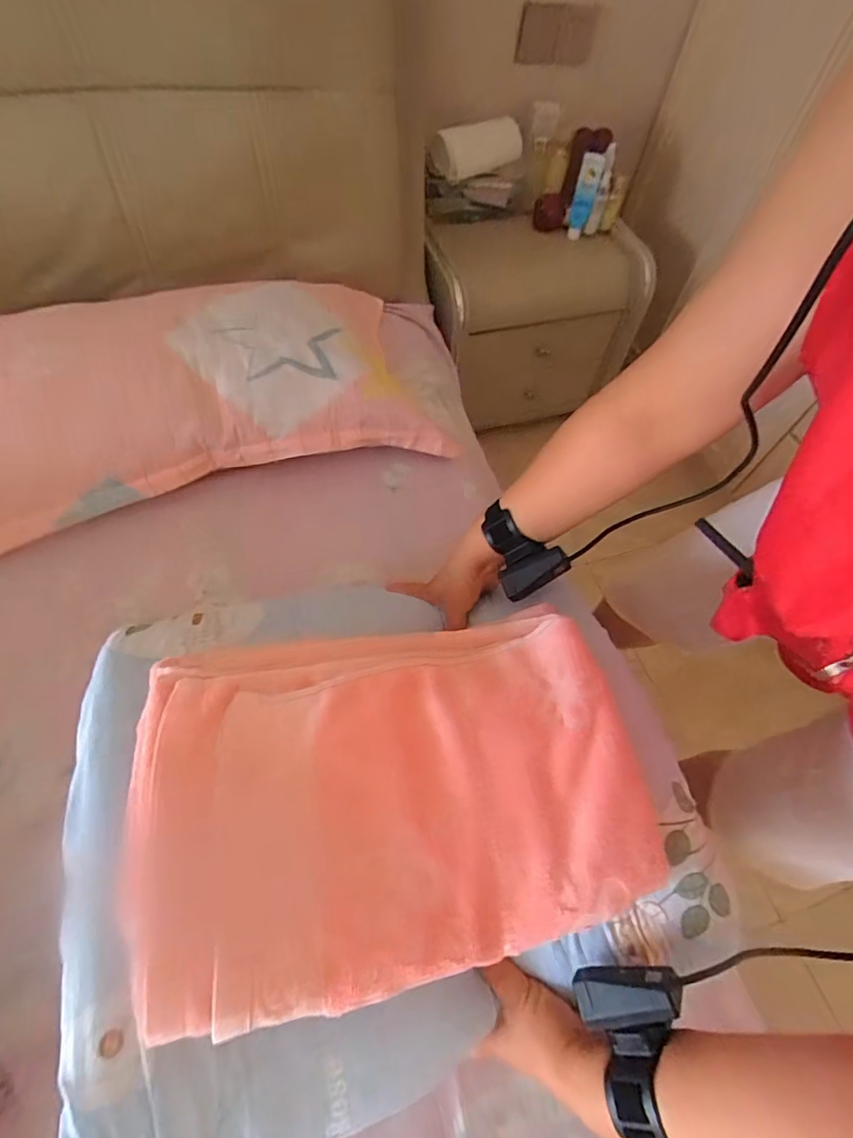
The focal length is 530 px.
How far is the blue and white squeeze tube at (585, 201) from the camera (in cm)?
116.5
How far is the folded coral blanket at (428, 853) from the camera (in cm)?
39.9
